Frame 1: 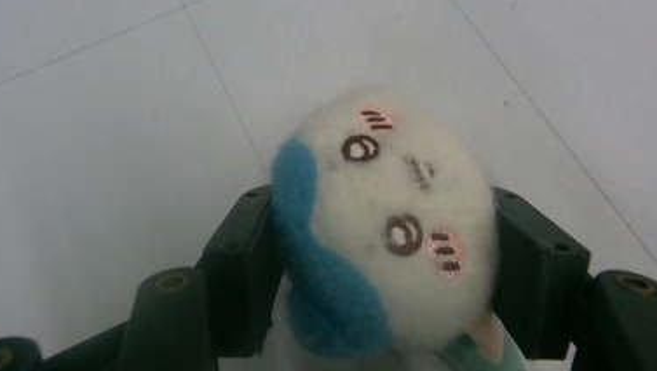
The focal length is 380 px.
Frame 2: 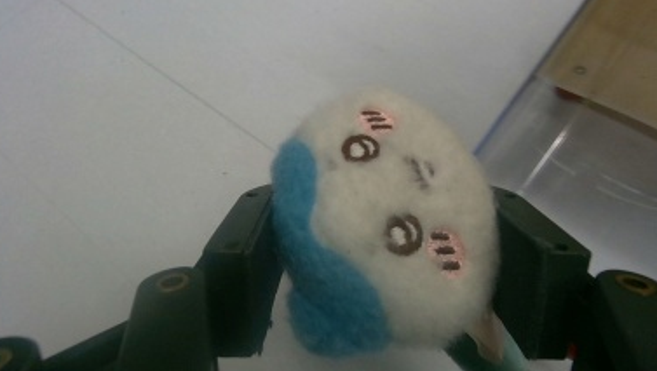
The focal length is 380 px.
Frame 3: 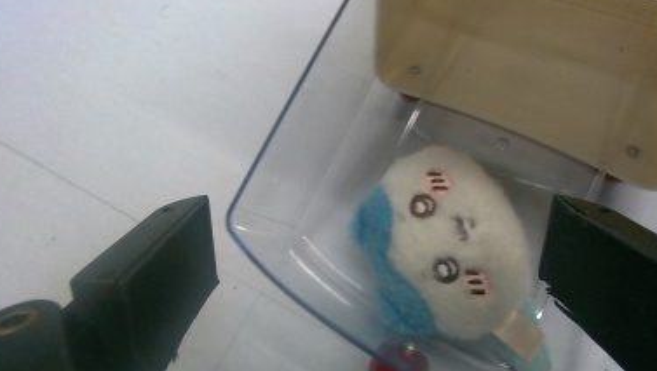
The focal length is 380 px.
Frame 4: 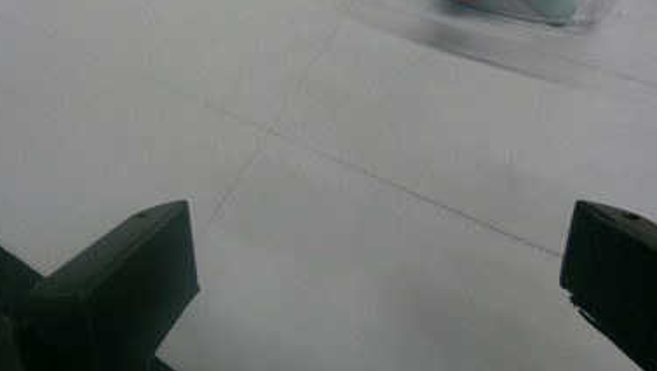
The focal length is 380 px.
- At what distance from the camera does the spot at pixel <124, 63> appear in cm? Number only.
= 22.0
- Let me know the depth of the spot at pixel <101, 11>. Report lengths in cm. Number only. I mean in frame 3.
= 24.0
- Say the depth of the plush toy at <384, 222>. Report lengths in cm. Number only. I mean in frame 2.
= 6.4
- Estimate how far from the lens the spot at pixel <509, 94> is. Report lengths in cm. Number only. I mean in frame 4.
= 17.4
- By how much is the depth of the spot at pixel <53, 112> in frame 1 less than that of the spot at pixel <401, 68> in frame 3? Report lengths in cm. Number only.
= 3.9
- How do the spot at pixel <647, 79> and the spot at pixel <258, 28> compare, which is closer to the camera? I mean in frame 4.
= spot at pixel <647, 79>
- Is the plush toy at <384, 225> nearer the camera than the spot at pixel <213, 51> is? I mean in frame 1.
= Yes
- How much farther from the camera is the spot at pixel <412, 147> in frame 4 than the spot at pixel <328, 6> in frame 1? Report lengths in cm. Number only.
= 3.0
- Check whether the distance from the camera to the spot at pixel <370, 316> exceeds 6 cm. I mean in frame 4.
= Yes
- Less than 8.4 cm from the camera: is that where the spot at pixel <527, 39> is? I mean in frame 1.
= No
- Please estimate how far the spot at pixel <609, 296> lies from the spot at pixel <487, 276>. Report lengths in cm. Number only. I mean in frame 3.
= 4.2
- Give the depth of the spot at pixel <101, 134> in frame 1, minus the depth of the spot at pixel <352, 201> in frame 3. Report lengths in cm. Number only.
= -3.8
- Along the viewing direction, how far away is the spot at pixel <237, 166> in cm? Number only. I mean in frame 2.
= 19.6
